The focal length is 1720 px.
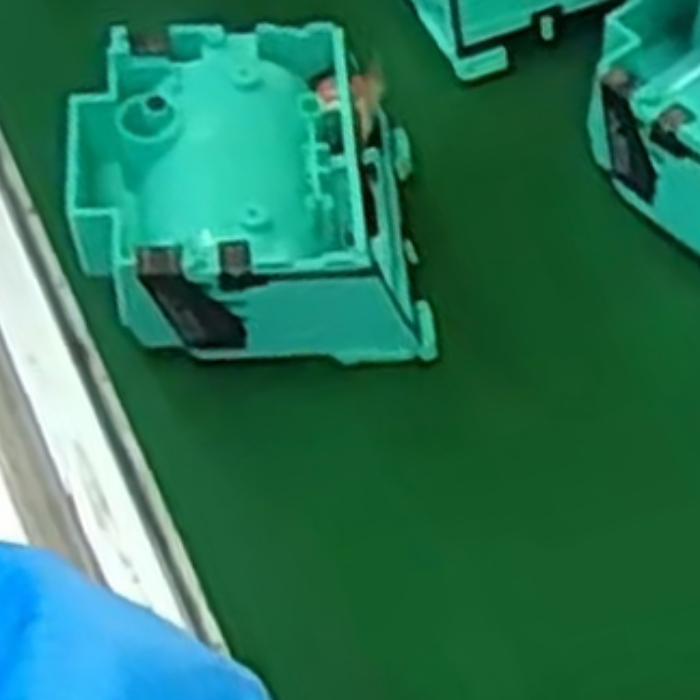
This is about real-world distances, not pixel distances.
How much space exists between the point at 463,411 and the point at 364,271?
0.044 meters

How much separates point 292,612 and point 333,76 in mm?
131

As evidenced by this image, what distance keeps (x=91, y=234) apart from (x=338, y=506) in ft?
0.268

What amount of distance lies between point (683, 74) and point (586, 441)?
0.337 feet

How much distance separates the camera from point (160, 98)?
1.328ft

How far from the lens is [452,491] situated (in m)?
0.384

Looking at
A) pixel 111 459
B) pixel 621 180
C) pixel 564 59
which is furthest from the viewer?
pixel 564 59

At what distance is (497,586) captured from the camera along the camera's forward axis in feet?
1.228

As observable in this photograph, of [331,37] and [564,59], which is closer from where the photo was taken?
[331,37]

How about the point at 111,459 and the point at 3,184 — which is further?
the point at 3,184

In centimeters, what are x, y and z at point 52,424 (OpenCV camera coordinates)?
(-6.5, 1.6, 38.6)

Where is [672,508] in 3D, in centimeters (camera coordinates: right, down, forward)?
(7.2, 3.5, 38.1)

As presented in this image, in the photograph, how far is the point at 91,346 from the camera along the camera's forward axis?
0.406 metres

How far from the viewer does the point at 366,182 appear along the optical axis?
42.0cm

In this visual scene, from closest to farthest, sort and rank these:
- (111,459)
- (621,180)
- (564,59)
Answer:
(111,459) → (621,180) → (564,59)

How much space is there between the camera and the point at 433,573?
0.376m

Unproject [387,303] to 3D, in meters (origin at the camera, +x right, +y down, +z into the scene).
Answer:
(0.008, -0.010, 0.383)

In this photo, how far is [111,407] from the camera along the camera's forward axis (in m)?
0.400

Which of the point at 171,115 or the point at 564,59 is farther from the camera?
the point at 564,59

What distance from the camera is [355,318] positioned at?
0.388 meters

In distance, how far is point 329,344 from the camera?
39.6 centimetres

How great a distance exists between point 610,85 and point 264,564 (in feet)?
0.459

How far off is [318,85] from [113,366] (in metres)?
0.083
